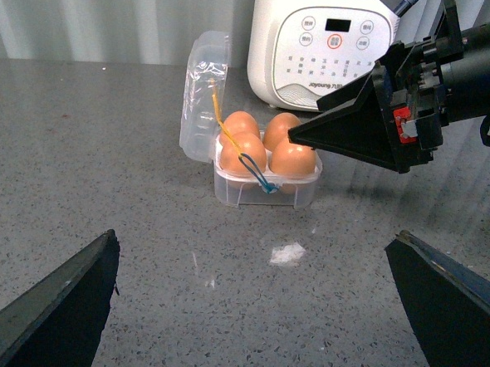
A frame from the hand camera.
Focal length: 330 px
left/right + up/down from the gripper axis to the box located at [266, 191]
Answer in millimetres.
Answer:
29mm to the right, 94mm down
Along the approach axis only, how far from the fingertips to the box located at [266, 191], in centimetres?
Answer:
~17.3cm
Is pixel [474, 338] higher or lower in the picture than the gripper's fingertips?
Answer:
lower
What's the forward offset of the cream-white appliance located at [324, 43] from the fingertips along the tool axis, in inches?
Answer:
~14.8in
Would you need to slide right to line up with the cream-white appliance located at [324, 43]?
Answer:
yes
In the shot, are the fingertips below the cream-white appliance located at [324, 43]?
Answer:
yes
